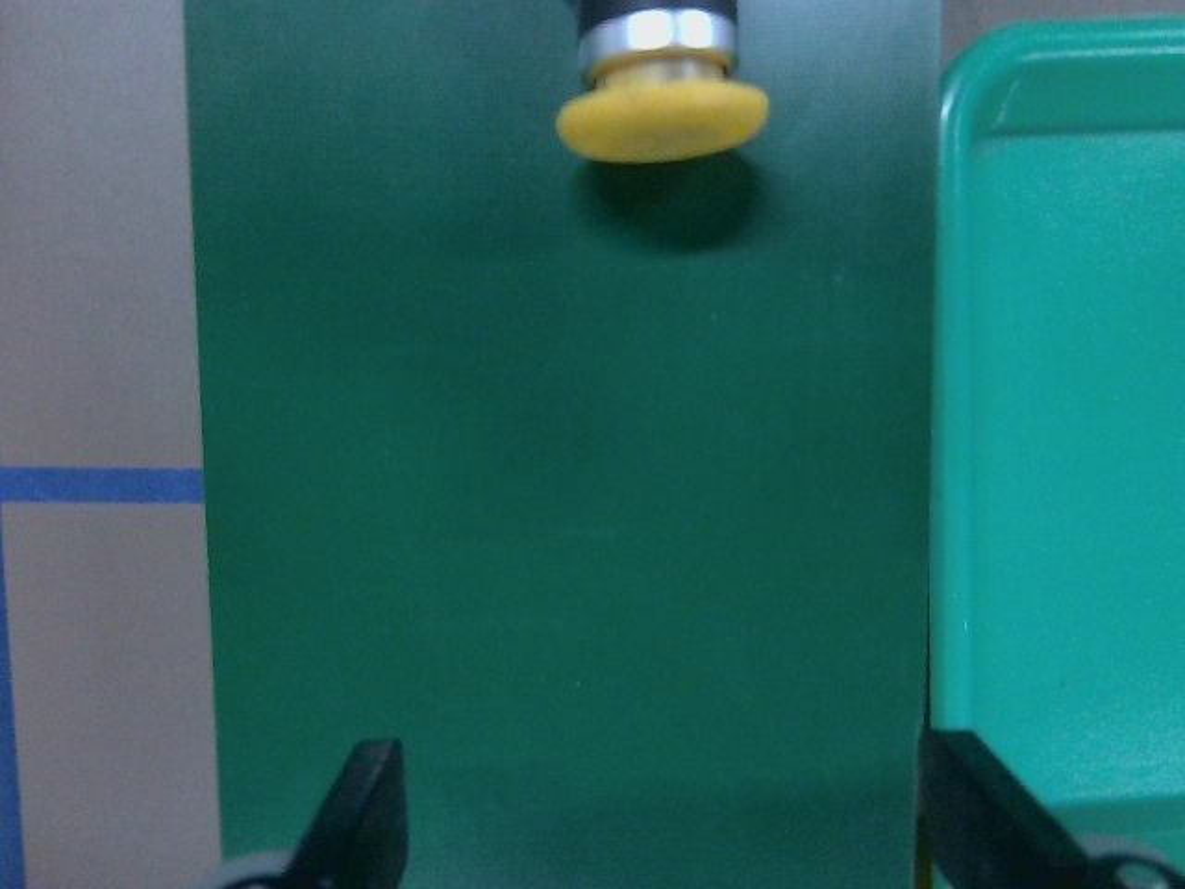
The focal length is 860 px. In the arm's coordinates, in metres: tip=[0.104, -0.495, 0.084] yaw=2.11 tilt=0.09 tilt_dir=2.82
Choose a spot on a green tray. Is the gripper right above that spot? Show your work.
Green tray: at (1060, 389)
Going straight down, the gripper lands at: (644, 708)
Gap right in the picture ~ 0.130 m
Gap up in the picture ~ 0.067 m
Picture right, in the arm's axes = (cos(yaw), sin(yaw)) = (cos(2.11), sin(2.11)) = (-0.513, 0.858)
Picture up, in the arm's axes = (-sin(yaw), cos(yaw)) = (-0.858, -0.513)
Move = gap right * picture right + gap up * picture up = 0.130 * (-0.513, 0.858) + 0.067 * (-0.858, -0.513) = (-0.124, 0.077) m
Goal = tip + move = (0.104, -0.495) + (-0.124, 0.077) = (-0.020, -0.418) m
Distance to move = sqrt((-0.124)**2 + 0.077**2) = 0.146 m
Lined up (within 0.02 m)? 0.146 >= 0.02, so no
